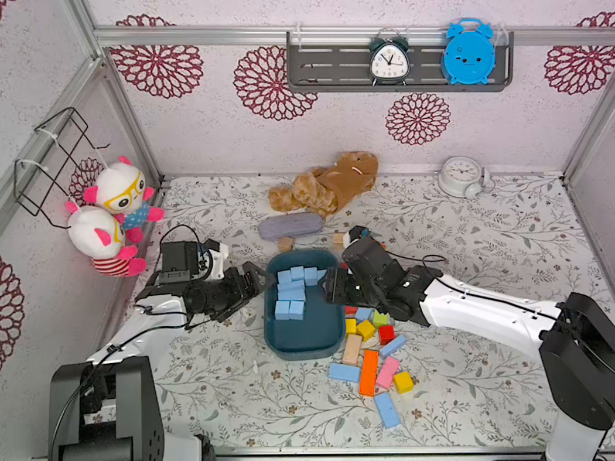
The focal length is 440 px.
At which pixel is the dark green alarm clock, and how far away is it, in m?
(390, 61), 0.918 m
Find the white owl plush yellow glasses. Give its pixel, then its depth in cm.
(120, 188), 95.1 cm
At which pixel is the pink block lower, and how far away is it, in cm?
(391, 366), 88.8 cm
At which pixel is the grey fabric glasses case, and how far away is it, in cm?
(271, 228), 108.8 cm
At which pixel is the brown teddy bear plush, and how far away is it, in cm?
(321, 191), 105.6 cm
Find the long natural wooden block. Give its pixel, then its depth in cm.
(352, 354), 88.7 cm
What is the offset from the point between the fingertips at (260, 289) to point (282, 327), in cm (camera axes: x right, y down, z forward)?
3.9, 8.9, 4.3
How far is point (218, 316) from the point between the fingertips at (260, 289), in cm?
10.8
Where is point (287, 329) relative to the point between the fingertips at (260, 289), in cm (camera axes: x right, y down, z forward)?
5.0, 9.3, 4.2
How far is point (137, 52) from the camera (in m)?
0.99
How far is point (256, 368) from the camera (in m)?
0.89
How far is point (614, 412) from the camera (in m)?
0.47
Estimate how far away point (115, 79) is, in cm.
101.4
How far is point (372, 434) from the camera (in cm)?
81.1
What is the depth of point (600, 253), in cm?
113.4
